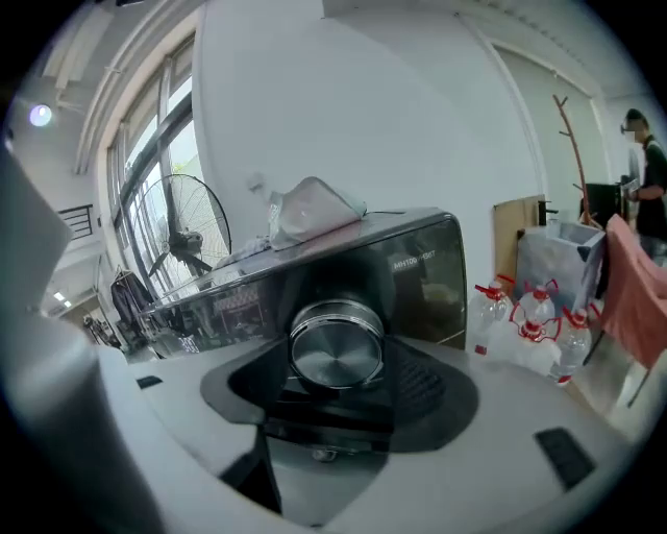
- distance camera to the washing machine @ (422, 274): 4 inches
- pixel (336, 204) distance from lens: 9 inches
- the chrome dial @ (335, 349) distance from viewpoint: 3 inches
- farther item, pixel (389, 167) vs pixel (363, 379): pixel (389, 167)
- camera-to-pixel (424, 170) distance: 31 inches
- camera-to-pixel (199, 272) distance: 34 inches
- pixel (331, 178) distance to camera: 34 inches
- camera range to pixel (353, 343): 3 inches
